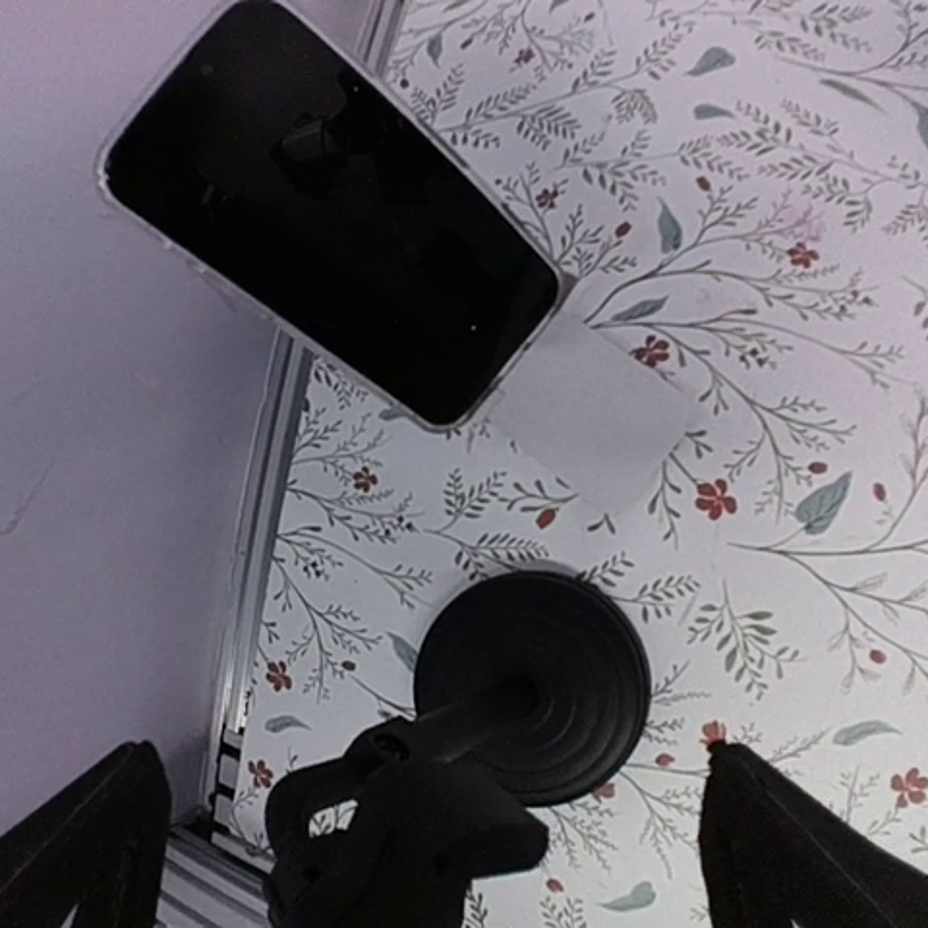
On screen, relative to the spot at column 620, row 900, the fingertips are higher.
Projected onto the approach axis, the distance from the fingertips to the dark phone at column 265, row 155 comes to 122mm.
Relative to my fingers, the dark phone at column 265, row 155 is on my left.
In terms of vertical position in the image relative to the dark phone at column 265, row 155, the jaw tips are further down.
